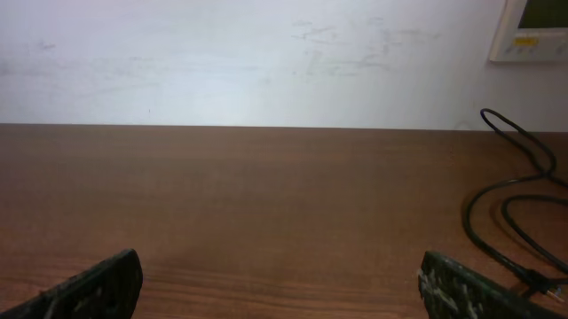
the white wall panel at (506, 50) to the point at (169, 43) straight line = 62.7 cm
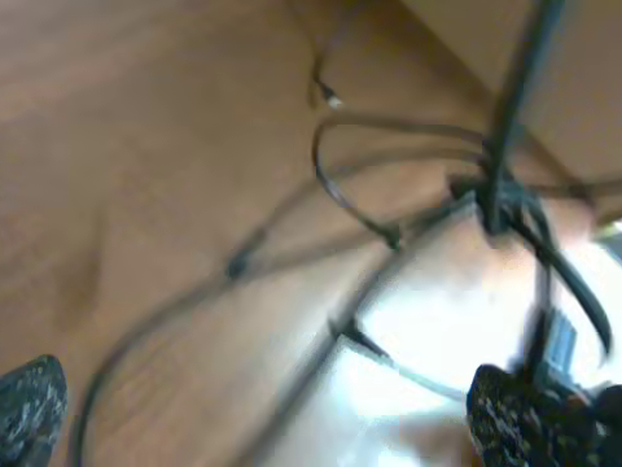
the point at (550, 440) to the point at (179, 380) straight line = 32.8 cm
